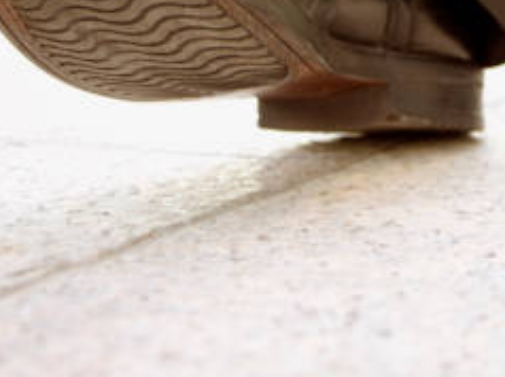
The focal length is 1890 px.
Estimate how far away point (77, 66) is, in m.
0.814
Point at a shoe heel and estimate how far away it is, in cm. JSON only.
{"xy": [380, 109], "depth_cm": 92.1}
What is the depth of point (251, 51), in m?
0.820
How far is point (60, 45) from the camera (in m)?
0.803
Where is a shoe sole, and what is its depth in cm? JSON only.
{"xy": [164, 9], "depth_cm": 78.4}
